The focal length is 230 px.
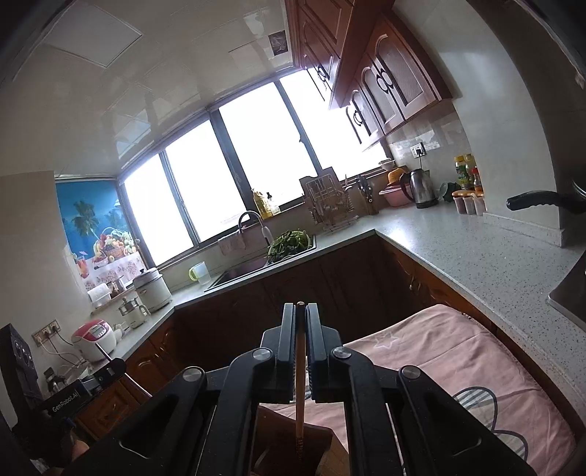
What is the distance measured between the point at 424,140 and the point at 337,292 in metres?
1.114

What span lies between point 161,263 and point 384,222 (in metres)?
2.152

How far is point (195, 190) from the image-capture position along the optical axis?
6.461 ft

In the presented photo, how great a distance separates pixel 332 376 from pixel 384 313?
1.388 m

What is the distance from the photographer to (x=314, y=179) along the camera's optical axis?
1.624 m

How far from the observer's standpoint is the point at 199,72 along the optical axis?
1.136m

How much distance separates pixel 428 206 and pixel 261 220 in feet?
3.802

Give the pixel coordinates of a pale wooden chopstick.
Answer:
[300, 384]

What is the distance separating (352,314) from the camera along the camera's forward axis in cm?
132.9

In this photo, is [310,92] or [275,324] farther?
[310,92]

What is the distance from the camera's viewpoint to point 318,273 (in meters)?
1.273

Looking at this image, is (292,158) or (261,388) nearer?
(261,388)

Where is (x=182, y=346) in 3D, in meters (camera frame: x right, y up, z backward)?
(-0.798, -0.660, -1.317)

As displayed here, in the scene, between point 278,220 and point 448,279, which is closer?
point 448,279

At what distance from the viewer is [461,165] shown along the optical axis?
0.834m

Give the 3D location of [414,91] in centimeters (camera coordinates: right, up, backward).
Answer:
(44.8, 61.4, -61.7)

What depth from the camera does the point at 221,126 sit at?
179.0 cm

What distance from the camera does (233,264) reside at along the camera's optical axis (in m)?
1.856
